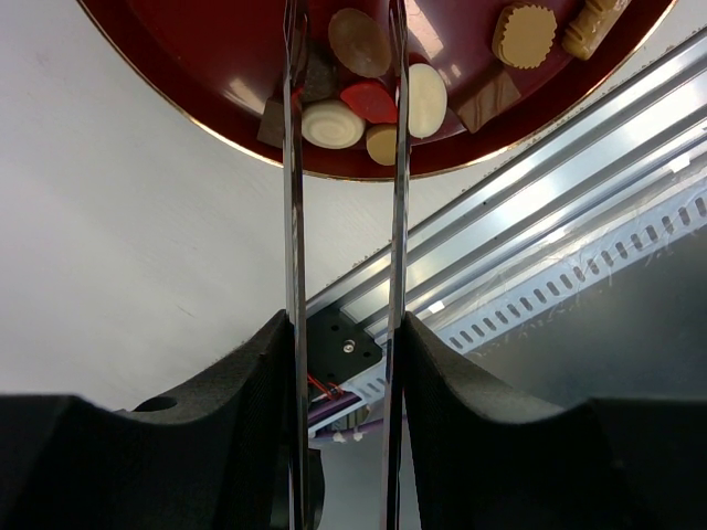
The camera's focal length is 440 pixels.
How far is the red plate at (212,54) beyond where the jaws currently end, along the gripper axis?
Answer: 15.3cm
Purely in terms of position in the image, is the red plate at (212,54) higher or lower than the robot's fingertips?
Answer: higher
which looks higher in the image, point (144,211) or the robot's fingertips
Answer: point (144,211)
